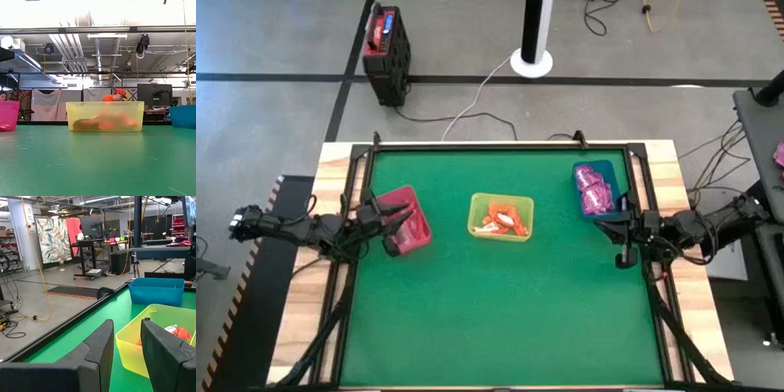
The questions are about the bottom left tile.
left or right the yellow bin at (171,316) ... Right.
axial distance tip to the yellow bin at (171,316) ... 290 mm.
